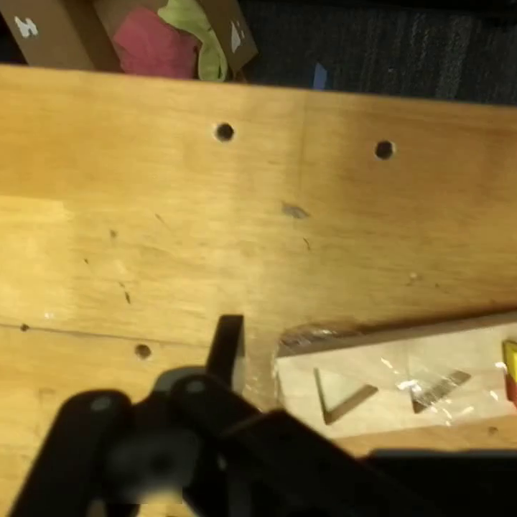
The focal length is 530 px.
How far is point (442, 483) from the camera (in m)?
0.088
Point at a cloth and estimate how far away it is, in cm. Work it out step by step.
Pixel: (159, 47)
Edges: (113, 36), (197, 49)
Size in the image = √((197 − 113)² + (49 − 36)²) = 85 px
Physical size ≈ 17.1 cm
Distance from the camera = focal length × physical size ÷ size in the image = 530 × 17.1 ÷ 85 = 106.6 cm
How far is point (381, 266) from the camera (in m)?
0.268
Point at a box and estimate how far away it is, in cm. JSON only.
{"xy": [64, 29], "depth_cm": 89.7}
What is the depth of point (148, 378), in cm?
30.4
